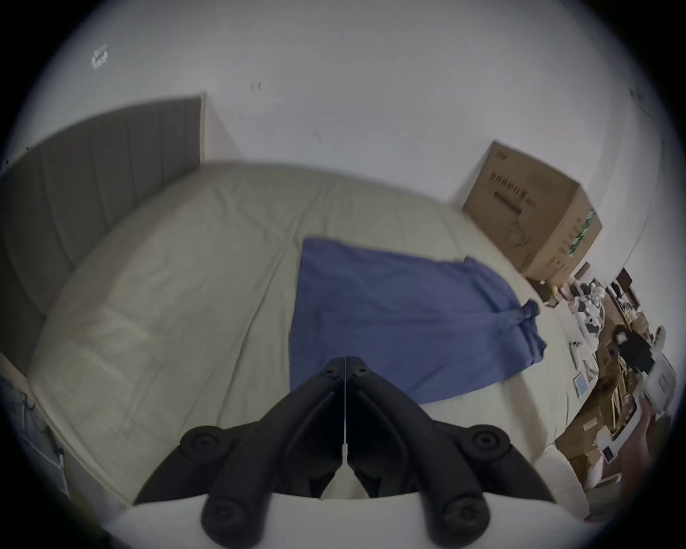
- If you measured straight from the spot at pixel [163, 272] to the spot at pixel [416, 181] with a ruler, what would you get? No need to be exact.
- 1.14 m.
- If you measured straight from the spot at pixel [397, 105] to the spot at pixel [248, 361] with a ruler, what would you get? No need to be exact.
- 1.09 m.
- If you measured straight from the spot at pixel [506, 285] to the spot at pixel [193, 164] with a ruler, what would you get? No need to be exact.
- 1.33 m.
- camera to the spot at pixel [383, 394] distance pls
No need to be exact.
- 0.07 m.
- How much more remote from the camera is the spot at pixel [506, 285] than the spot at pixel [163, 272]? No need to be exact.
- 0.21 m.
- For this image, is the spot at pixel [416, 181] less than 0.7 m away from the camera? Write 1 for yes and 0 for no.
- 0
